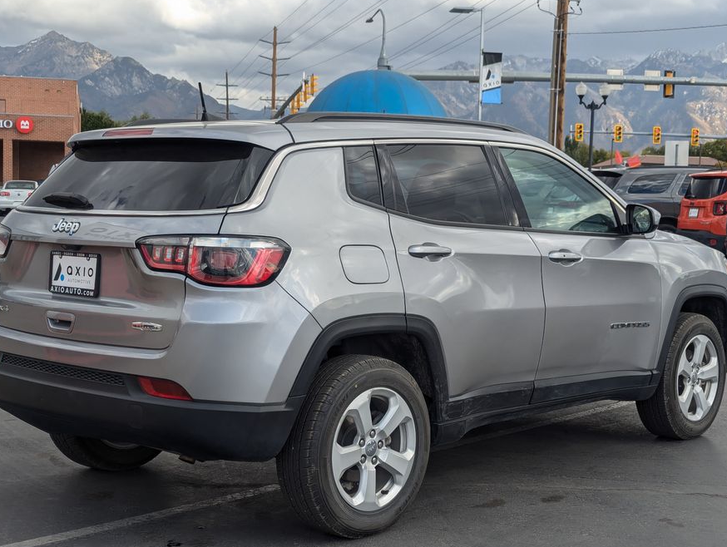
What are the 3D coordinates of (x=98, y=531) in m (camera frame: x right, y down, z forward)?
(-1.17, 1.14, 4.32)

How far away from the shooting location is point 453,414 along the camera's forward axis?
15.1 ft

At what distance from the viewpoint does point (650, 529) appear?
4.44m

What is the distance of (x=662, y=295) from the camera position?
5.69 meters

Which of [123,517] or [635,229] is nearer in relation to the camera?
[123,517]

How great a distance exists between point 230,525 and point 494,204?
6.56 ft

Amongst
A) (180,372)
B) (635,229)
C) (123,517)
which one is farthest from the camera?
(635,229)

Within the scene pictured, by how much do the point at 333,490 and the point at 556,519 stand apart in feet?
3.81

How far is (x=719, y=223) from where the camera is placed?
1823 centimetres

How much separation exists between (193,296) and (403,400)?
1.09 meters

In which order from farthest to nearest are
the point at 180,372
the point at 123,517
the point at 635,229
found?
the point at 635,229
the point at 123,517
the point at 180,372

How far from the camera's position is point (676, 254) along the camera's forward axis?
5860mm

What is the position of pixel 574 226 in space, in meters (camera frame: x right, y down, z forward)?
(1.15, -0.26, 5.36)

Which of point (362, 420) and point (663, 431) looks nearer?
point (362, 420)

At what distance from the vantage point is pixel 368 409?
4.17 metres

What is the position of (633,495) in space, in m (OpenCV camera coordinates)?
(1.37, 1.12, 4.97)

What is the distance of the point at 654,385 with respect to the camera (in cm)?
575

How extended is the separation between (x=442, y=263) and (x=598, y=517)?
140 centimetres

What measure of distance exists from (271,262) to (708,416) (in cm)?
357

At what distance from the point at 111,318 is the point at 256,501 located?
1.35 metres

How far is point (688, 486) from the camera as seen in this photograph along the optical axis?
16.8 feet

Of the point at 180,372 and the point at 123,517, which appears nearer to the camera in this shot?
the point at 180,372

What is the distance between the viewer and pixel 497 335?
185 inches
